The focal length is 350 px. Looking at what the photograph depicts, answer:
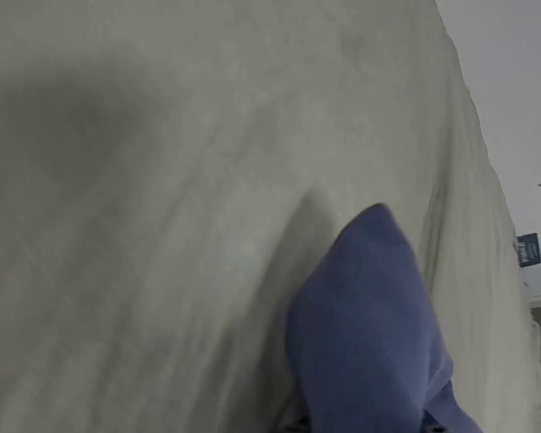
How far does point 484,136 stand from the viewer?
1.005 m

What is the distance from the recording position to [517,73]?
33.07 inches

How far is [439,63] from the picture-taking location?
0.430 m

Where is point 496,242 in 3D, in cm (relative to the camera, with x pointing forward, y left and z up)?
(57.8, -42.9, -4.4)

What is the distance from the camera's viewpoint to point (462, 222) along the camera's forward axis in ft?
1.130

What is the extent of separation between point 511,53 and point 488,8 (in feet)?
0.517

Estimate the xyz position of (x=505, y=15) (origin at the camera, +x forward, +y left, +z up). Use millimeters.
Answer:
(766, -623, 619)

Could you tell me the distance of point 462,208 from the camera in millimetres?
356

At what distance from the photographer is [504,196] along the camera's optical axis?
42.20 inches

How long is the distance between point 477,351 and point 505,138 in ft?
3.128

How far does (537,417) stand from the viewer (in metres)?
0.742

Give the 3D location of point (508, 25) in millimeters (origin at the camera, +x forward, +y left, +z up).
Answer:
(776, -642, 594)

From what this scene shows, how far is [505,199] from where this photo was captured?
109.1 cm

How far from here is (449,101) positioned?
0.420m

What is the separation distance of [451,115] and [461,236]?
0.569 ft
